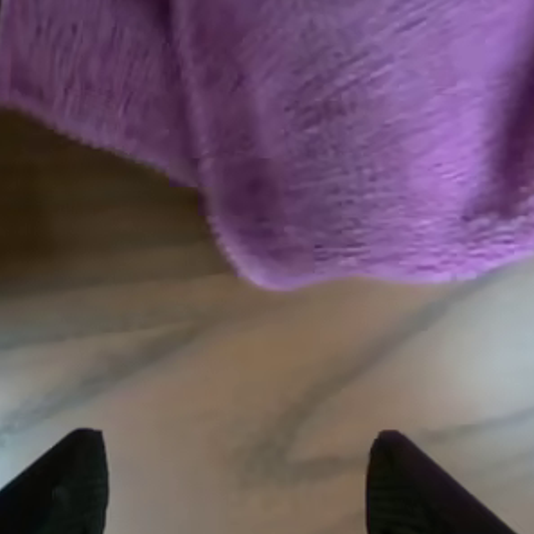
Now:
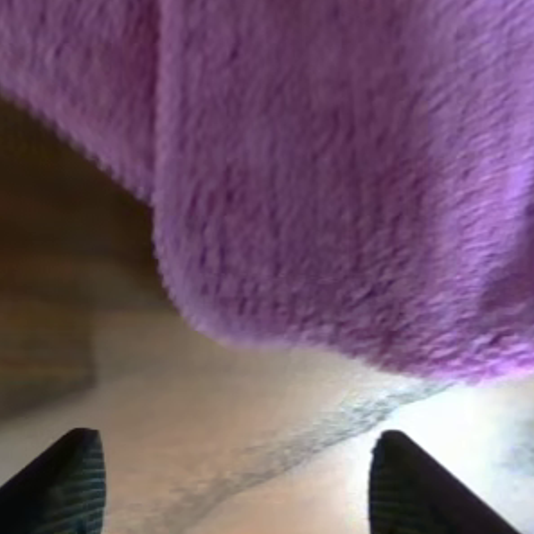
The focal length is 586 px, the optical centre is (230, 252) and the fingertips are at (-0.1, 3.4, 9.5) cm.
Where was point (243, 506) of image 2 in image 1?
[338, 403]
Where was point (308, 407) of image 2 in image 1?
[372, 318]
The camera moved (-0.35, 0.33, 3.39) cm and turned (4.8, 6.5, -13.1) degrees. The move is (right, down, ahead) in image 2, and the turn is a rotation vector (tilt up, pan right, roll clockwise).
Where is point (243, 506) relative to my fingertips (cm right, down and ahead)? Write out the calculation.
Same point in image 1: (338, 403)
Lens distortion: small
Without the rotation = (338, 403) rotated by (-4.8, -6.5, 13.1) degrees = (230, 468)
Disparity in y = 468 - 506 = -38 px
Pixels from centre = 468 - 252 = 216 px
Depth = (focal length * move down - pixels from centre * move ahead) / disparity = (586 * 0.33 - 216 * 3.39) / (-38) = (193.38 - 732.24) / (-38) = -538.86 / (-38) = 14.2 cm
Right of the camera = (x - centre x) * depth / focal length = (243 - 230) * 14.2 / 586 = 0.3 cm
Down from the camera = (y - centre y) * depth / focal length = (506 - 252) * 14.2 / 586 = 6.2 cm
Offset = (right, down, depth) - fingertips = (0.3, 6.2, 14.2) - (-0.1, 3.4, 9.5) = (0.4, 2.8, 4.7) cm
Would closing now pinch that exact spot? no
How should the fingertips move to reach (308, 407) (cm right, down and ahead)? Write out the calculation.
Same point in image 1: (372, 318)
Lens distortion: small
Without the rotation = (372, 318) rotated by (-4.8, -6.5, 13.1) degrees = (281, 389)
Disparity in x = 281 - 308 = -27 px
Pixels from centre = 281 - 230 = 51 px
Depth = (focal length * move right - pixels from centre * move ahead) / disparity = (586 * (-0.35) - 51 * 3.39) / (-27) = (-205.1 - 172.89) / (-27) = -377.99 / (-27) = 14.0 cm
Right of the camera = (x - centre x) * depth / focal length = (308 - 230) * 14.0 / 586 = 1.9 cm
Down from the camera = (y - centre y) * depth / focal length = (407 - 252) * 14.0 / 586 = 3.7 cm
Offset = (right, down, depth) - fingertips = (1.9, 3.7, 14.0) - (-0.1, 3.4, 9.5) = (2.0, 0.3, 4.5) cm
Would closing now pinch that exact spot? no
